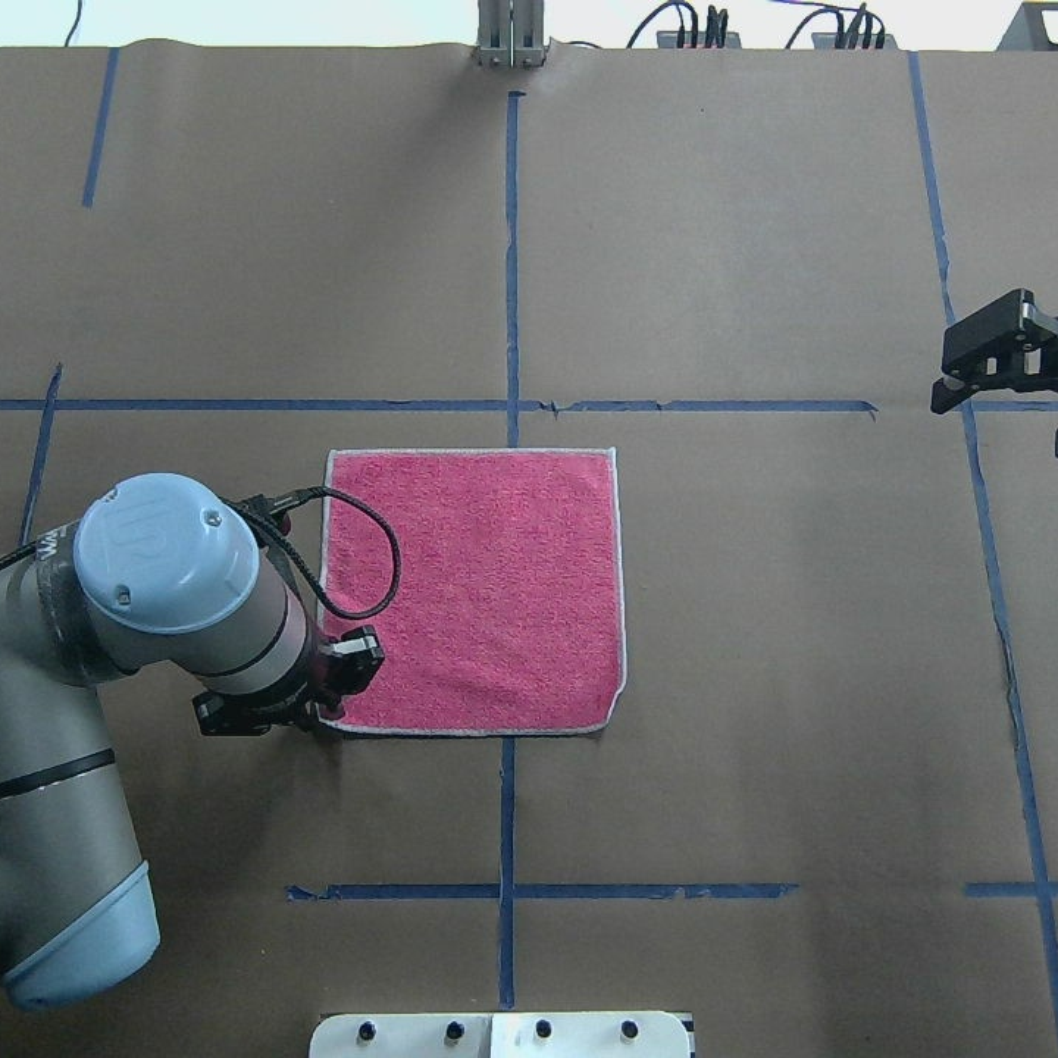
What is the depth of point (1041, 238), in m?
0.968
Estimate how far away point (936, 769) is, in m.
0.790
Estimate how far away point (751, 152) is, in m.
0.992
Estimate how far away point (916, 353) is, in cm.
92.4
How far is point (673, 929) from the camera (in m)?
0.748
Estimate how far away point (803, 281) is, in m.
0.943
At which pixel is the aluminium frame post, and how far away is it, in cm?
(510, 34), 99.2 cm
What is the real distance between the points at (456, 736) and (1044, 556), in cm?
50.7
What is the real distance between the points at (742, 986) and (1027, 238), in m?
0.719
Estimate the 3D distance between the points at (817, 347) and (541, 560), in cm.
32.3
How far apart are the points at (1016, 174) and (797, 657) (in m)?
0.535
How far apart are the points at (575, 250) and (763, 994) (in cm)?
64.5
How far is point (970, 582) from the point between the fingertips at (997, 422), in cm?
22.5
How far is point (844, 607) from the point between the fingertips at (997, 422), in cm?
22.5
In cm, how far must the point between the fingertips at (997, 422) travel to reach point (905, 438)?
23.5
